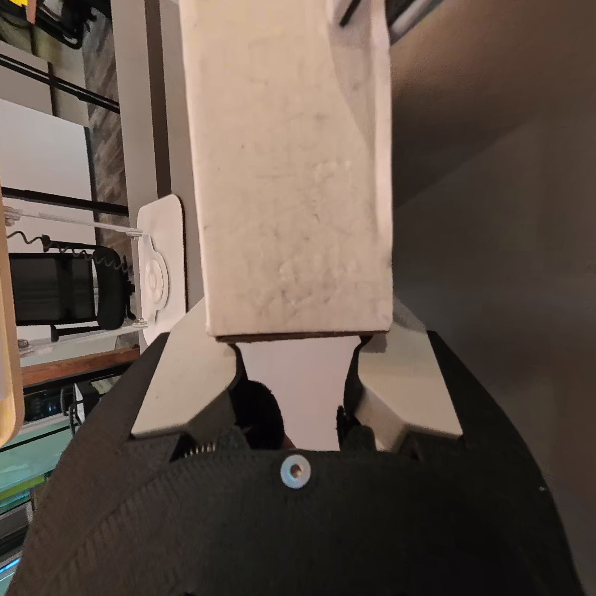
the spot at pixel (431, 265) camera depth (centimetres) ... 13.1
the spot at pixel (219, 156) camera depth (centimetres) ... 6.3
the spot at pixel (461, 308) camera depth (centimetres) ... 12.4
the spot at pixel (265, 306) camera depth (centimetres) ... 6.8
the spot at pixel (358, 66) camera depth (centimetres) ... 6.1
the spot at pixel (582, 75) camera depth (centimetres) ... 9.3
